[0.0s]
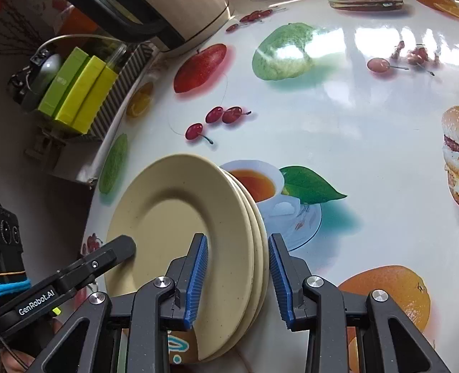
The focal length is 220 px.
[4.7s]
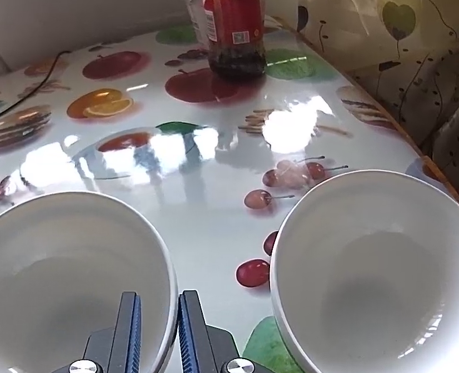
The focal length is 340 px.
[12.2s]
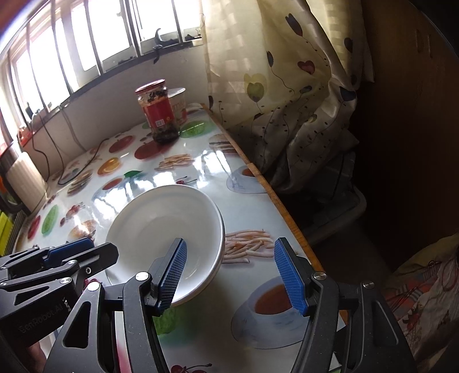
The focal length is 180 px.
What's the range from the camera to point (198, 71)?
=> 47.2 cm
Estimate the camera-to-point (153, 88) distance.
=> 27.2 cm
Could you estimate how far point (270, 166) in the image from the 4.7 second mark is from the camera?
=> 26.2 cm
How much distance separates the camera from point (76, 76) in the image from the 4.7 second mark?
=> 42.2 cm
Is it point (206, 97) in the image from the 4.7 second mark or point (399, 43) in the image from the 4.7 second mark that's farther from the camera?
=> point (399, 43) in the image from the 4.7 second mark
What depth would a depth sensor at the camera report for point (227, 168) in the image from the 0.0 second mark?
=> 16.9 cm
